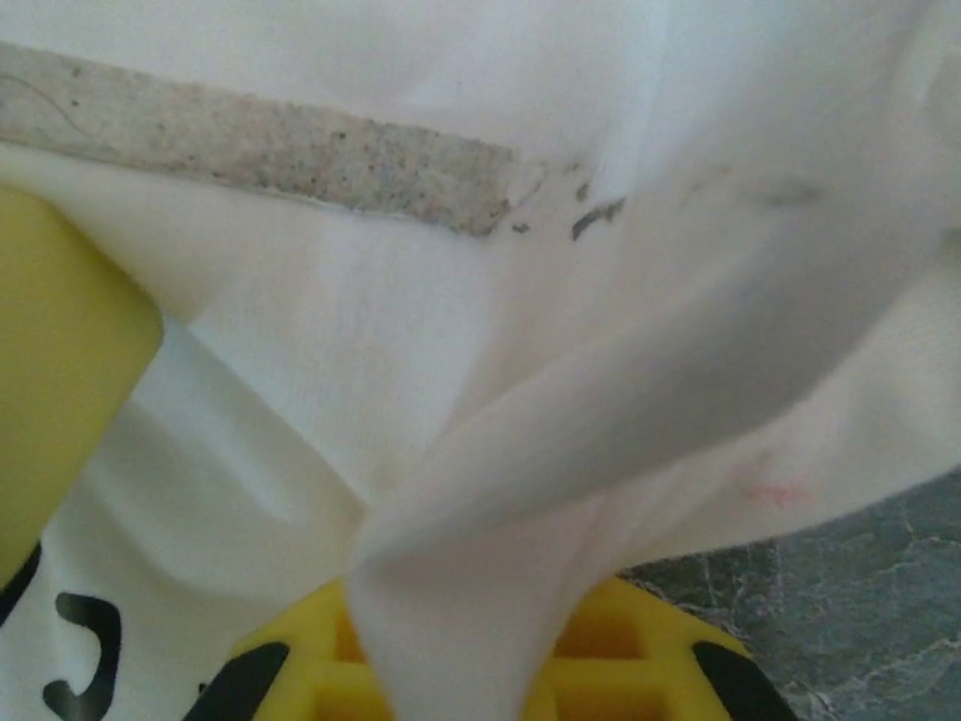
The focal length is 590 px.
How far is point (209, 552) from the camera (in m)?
0.115
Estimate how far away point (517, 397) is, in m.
0.098
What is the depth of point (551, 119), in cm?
9.4
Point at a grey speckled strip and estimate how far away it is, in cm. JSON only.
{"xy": [71, 105], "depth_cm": 10.6}
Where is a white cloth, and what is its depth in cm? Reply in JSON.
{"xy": [512, 416], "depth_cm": 9.7}
